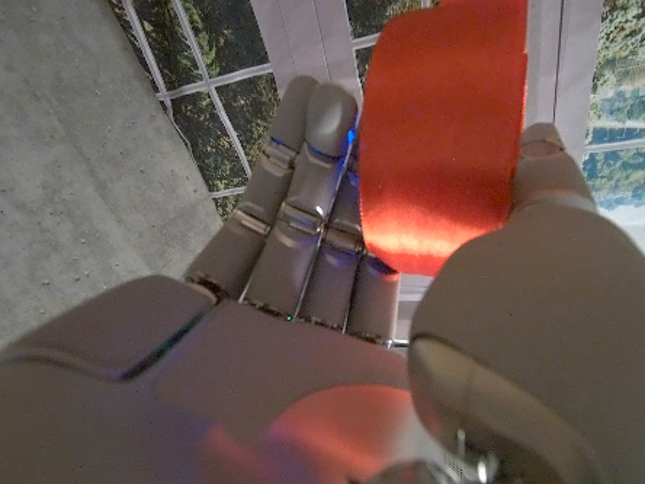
- Let me know the depth of point <42, 77>.
1: 263.5cm 2: 125.4cm 3: 59.6cm
- 3
- Judging by depth only, is point <119, 39> nearer to the viewer than point <42, 28>?
1: Yes 2: No
- 2
- What is the depth value of point <148, 93>?
1: 36.7cm 2: 76.2cm
- 2
- What's the distance to point <111, 220> from the camera position?
1: 67.6cm 2: 13.3cm 3: 22.9cm 4: 39.3cm
- 1
- From where this photo was taken, how far away is point <83, 252>?
1: 36.4cm 2: 20.9cm 3: 63.2cm 4: 109.9cm
- 3
- Please estimate how far point <42, 77> lies from point <119, 39>.
1: 181.4cm 2: 83.5cm 3: 38.4cm 4: 17.7cm
- 4
- I'd like the distance from the camera to point <269, 85>.
1: 207.4cm 2: 59.7cm 3: 111.3cm 4: 32.0cm
- 2
